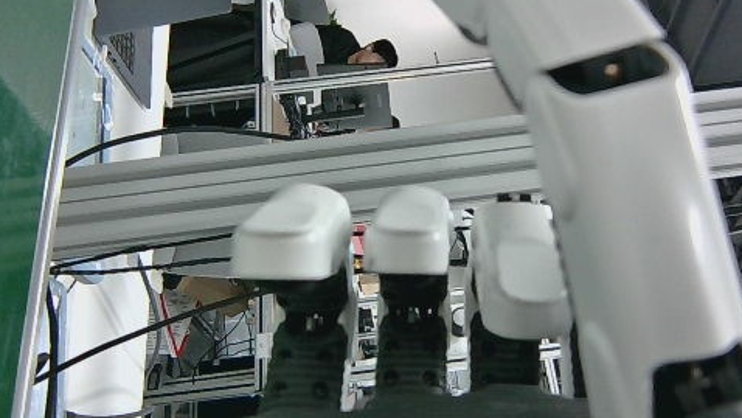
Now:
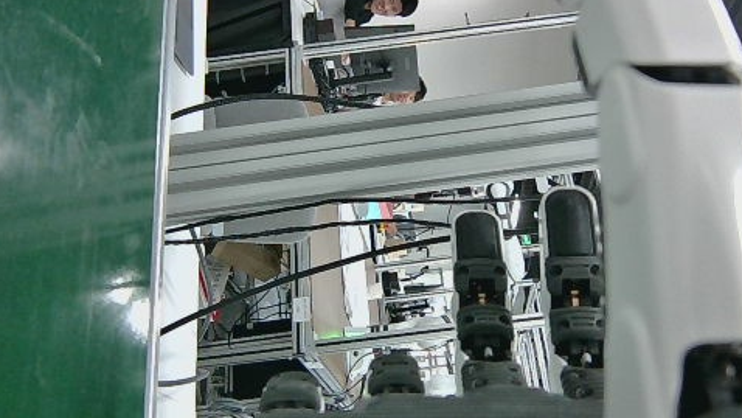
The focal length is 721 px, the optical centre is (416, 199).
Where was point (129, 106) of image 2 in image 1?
[10, 134]
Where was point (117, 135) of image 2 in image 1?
out of view
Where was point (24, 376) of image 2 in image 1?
out of view
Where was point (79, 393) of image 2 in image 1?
out of view
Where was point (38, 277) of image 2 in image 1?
out of view
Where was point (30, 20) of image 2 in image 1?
out of view
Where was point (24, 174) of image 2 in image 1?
out of view
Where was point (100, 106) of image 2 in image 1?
out of view
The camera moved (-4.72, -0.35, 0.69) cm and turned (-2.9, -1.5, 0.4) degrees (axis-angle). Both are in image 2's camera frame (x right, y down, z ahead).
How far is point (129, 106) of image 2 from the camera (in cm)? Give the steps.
In image 1: (10, 134)
Lens distortion: small
With the camera's turn undone = (10, 134) rotated by (2.9, 1.5, -0.4) degrees = (32, 101)
Shift in x = 32 − 129 = -97 px
Pixels from centre = 32 − 416 = -384 px
Depth = (focal length × move right − pixels from centre × move ahead) / shift = (721 × (-4.72) − (-384) × 0.69) / (-97) = (-3403.12 − (-264.96)) / (-97) = -3138.16 / (-97) = 32.4 cm
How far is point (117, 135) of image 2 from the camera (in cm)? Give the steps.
In image 1: out of view, so can't triangulate
Estimated depth ≈ 30.0 cm
